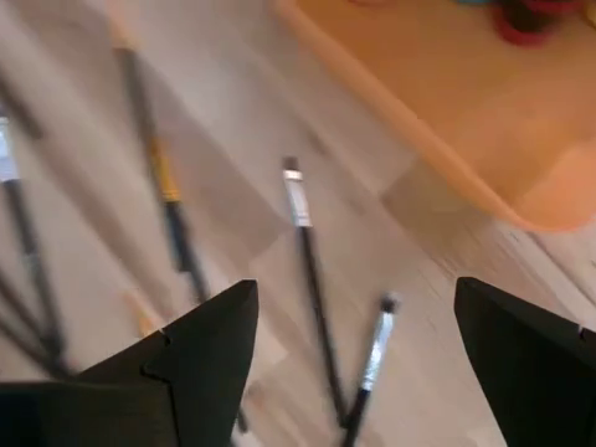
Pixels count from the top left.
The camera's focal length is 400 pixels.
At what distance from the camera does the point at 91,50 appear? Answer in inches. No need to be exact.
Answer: 9 in
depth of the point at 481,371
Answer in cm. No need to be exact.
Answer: 9 cm
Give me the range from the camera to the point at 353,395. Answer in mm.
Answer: 205 mm
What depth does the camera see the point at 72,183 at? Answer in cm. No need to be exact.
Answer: 24 cm
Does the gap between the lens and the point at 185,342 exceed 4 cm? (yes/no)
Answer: Yes
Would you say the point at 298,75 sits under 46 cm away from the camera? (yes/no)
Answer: Yes
